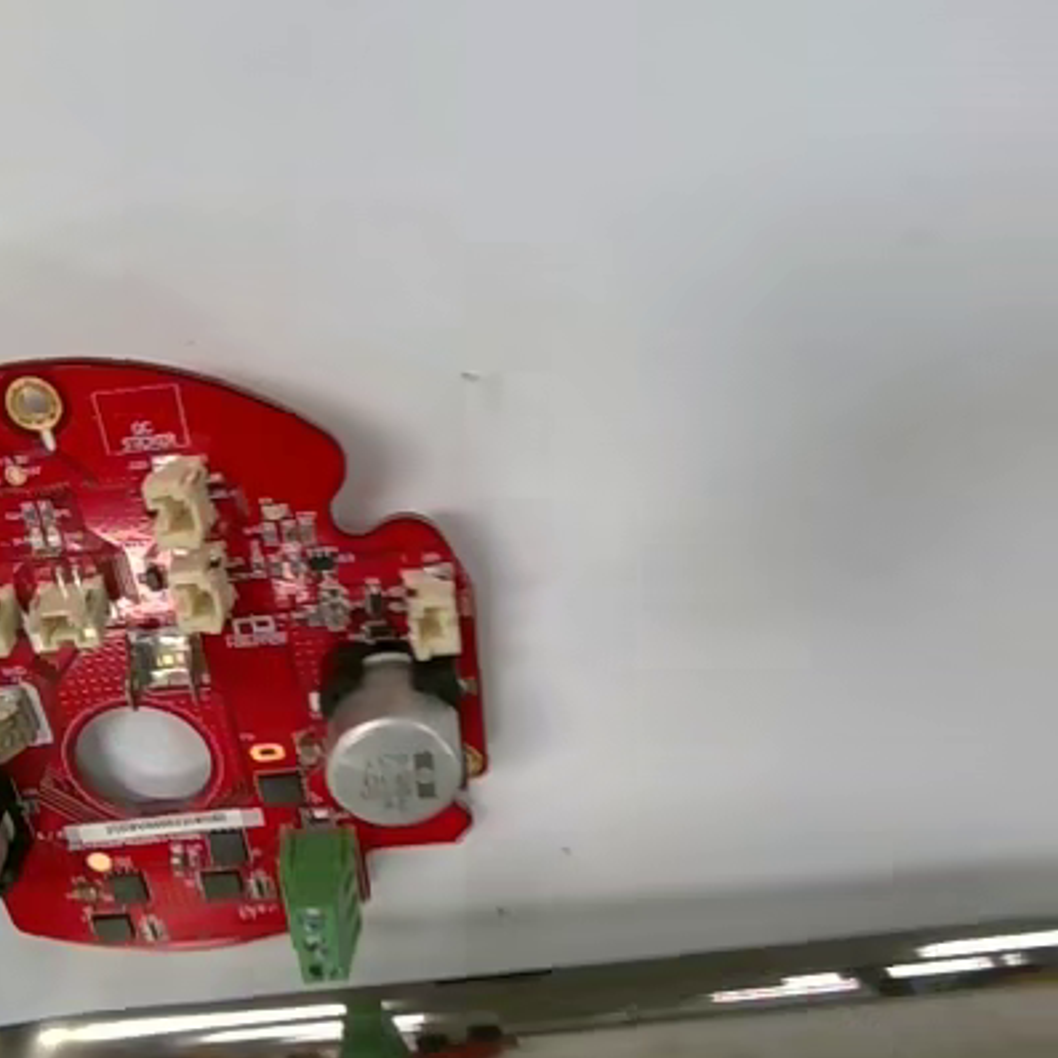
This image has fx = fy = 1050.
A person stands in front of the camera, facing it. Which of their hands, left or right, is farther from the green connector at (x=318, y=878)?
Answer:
Left.
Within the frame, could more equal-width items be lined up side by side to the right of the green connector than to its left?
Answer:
Yes.
